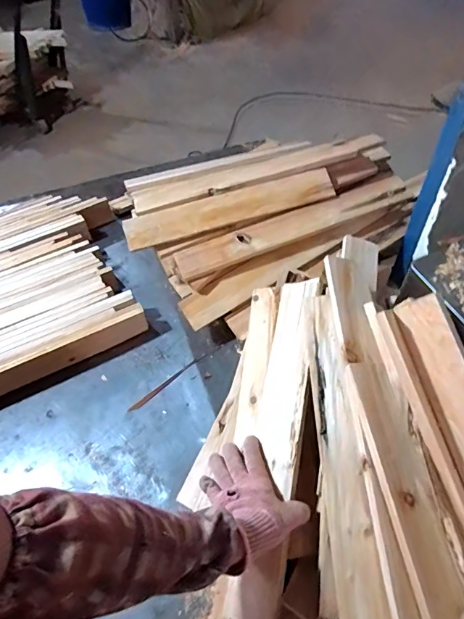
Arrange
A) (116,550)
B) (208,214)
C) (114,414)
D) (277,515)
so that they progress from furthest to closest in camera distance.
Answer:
(208,214)
(114,414)
(277,515)
(116,550)

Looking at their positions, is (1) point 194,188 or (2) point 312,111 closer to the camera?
(1) point 194,188

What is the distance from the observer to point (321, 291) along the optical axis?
686 mm

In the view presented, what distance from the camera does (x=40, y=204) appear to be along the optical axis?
1066 millimetres

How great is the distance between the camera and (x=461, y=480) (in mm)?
538

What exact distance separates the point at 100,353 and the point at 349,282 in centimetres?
51.4

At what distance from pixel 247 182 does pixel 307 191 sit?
0.430 ft

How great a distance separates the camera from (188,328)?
85.8 centimetres

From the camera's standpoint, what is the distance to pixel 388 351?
0.552 metres

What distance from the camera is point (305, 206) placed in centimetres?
86.7

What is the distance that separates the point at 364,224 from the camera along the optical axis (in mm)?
893

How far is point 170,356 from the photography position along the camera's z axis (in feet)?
2.719

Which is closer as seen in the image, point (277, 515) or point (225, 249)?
point (277, 515)

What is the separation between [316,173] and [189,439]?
60.2 centimetres

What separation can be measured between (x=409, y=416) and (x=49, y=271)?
77.7 centimetres

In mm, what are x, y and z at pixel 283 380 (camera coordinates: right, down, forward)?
(81, 112, 642)

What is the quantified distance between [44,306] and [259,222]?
1.576ft

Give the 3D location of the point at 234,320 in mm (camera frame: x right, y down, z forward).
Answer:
(5, 21, 822)

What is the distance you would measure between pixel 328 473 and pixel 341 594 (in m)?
0.134

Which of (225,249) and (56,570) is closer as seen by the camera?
(56,570)

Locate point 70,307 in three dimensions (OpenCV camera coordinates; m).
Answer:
(-0.330, -0.004, 0.837)

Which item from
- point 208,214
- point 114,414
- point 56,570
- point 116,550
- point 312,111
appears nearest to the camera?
point 56,570

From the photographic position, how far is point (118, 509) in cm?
36.2
